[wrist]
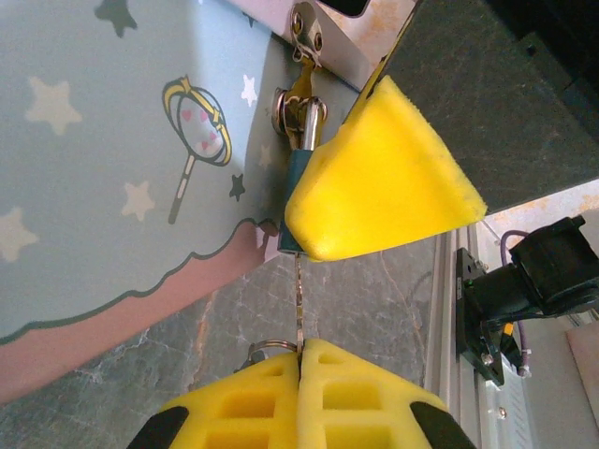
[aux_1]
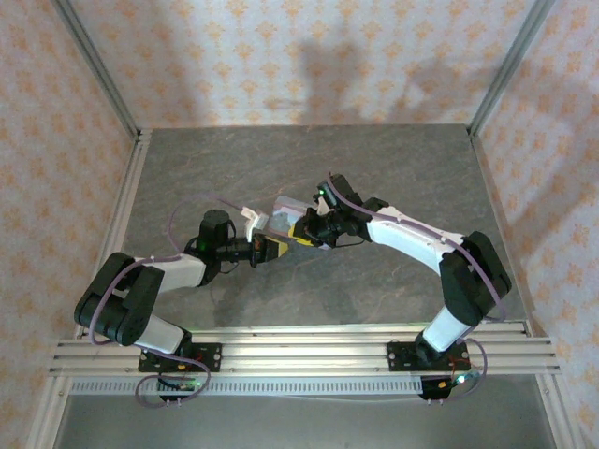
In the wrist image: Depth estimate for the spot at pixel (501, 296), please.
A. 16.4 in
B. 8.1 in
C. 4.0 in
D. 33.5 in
A.

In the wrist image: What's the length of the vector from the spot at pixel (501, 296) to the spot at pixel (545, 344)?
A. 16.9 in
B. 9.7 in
B.

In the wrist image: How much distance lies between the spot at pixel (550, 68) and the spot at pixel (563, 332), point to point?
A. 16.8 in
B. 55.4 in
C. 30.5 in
C.

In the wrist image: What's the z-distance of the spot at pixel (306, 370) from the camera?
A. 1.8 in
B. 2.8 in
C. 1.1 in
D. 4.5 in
B.

